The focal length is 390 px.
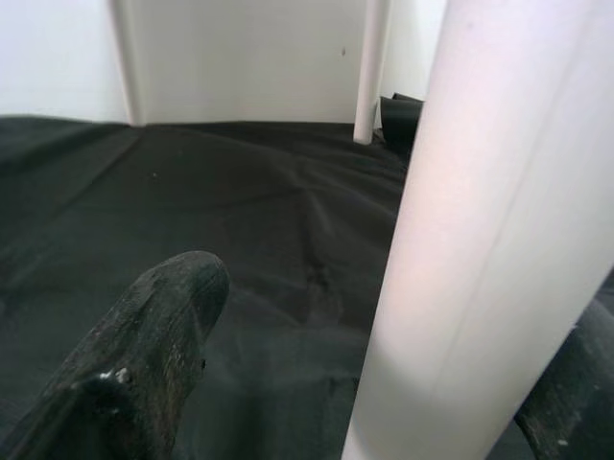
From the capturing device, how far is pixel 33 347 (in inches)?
6.53

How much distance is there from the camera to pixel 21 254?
0.741 ft

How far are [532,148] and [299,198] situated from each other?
29.4 centimetres

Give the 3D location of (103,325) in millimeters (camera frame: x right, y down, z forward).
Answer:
(-34, 17, 64)

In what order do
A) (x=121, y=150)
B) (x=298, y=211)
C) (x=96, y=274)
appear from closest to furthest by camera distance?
(x=96, y=274) → (x=298, y=211) → (x=121, y=150)

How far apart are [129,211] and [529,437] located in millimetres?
282

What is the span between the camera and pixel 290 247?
26.3cm

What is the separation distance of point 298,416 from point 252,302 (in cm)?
7.1

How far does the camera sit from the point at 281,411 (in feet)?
0.490

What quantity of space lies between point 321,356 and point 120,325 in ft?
0.416

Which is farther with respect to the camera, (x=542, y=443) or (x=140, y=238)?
(x=140, y=238)

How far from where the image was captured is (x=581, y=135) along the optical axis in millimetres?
48

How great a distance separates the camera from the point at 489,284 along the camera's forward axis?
5.9cm

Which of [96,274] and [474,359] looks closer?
[474,359]

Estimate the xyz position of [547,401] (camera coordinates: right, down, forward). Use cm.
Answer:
(4.2, 3.1, 6.7)

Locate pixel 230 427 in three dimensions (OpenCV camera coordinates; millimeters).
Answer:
(-28, 76, 142)

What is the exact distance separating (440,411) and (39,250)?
24.6cm

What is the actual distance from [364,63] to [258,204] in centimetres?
30.3

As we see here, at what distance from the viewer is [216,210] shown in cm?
30.3

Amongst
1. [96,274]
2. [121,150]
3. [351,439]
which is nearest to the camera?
[351,439]

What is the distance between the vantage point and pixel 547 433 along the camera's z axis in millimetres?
67

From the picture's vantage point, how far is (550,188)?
5.2cm
